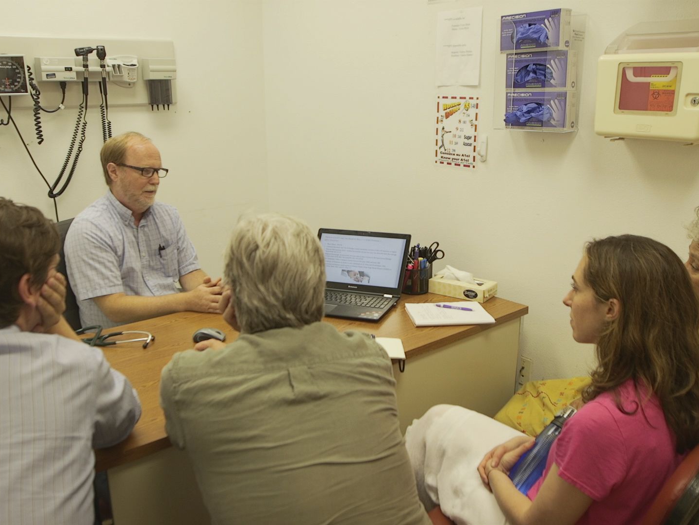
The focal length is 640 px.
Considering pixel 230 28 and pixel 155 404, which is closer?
pixel 155 404

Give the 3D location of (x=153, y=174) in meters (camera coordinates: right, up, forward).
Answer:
(-0.75, 0.34, 2.46)

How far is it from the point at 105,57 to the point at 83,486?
2.21 metres

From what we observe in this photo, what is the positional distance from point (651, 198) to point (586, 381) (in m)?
0.64

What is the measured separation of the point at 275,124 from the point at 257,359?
2524 millimetres

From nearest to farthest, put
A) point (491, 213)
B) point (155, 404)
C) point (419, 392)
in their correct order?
point (155, 404) → point (419, 392) → point (491, 213)

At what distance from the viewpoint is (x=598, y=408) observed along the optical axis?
1.26m

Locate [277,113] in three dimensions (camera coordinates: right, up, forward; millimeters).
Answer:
(-396, 820, 3522)

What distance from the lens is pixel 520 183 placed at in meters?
2.45

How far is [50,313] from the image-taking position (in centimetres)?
137

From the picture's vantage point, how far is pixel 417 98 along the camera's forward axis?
278 centimetres

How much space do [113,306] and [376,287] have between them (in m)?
0.97

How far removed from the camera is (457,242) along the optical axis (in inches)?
108

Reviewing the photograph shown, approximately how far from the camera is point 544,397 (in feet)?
7.28

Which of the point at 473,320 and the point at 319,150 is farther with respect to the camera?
the point at 319,150

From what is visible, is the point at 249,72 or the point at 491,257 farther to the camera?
the point at 249,72

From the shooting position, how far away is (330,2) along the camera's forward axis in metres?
3.09

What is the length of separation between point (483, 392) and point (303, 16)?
2.06 m

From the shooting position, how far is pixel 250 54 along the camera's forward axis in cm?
346

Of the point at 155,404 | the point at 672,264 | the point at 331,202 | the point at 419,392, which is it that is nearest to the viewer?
the point at 672,264

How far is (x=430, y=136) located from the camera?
2.75 meters

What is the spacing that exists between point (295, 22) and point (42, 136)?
4.45ft

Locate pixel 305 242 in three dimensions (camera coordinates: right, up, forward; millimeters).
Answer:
(-93, 41, 1332)
